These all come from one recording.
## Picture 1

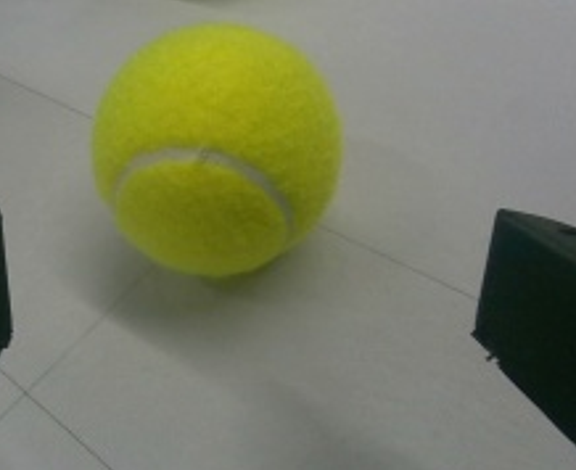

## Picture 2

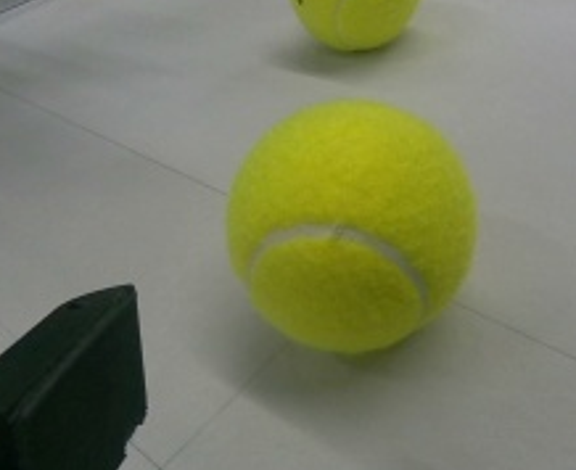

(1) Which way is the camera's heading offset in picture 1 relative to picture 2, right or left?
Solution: right
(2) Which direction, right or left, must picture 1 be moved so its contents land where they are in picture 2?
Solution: right
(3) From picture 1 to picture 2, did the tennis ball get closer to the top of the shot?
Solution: no
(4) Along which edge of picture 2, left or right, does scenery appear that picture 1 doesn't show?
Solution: left
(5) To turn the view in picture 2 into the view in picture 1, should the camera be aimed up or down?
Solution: down
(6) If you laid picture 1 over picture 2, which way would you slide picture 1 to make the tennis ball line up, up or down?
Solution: down
